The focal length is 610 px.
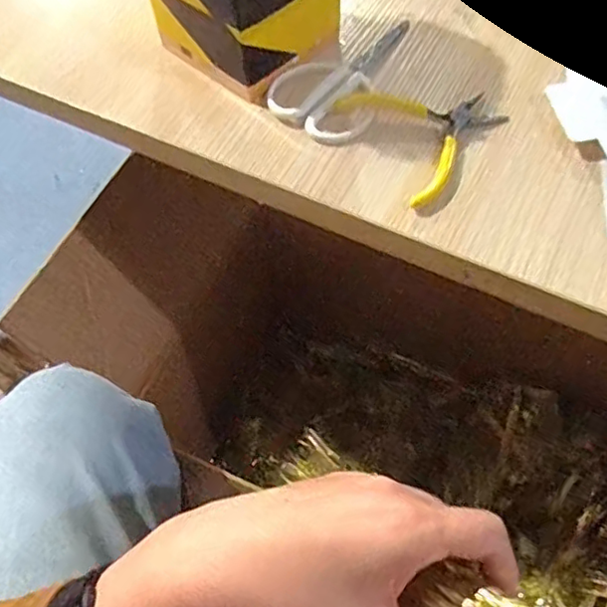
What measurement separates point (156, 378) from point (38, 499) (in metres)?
0.239

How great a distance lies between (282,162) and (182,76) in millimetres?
114

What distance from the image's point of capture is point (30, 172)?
1.485 metres

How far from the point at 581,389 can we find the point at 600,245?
20.82 inches

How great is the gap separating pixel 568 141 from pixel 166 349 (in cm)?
45.0

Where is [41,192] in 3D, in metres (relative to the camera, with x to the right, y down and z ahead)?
(-0.642, -0.272, 1.485)

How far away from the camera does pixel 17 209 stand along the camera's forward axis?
147.1cm

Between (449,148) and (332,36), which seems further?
(332,36)

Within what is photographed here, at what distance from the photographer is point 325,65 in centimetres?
45.5

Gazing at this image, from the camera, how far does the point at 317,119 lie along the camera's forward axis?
0.429 meters

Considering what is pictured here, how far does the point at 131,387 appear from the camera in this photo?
640 mm

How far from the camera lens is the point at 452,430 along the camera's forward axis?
87.3 cm

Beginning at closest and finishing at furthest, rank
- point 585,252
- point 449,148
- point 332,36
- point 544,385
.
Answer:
point 585,252 < point 449,148 < point 332,36 < point 544,385

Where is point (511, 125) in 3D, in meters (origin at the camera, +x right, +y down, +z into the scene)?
(0.147, -0.125, 0.428)

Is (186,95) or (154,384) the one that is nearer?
(186,95)

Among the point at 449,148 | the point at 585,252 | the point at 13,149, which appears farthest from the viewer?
the point at 13,149

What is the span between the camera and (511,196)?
396 millimetres

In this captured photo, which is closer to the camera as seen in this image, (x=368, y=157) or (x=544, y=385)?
(x=368, y=157)

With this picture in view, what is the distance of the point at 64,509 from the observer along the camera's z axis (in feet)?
1.474

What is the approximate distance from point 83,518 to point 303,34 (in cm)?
39.7

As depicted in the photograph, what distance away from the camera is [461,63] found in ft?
1.530

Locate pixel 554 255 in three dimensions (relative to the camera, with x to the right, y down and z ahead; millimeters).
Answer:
(154, -29, 371)

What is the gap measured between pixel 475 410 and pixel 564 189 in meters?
0.532
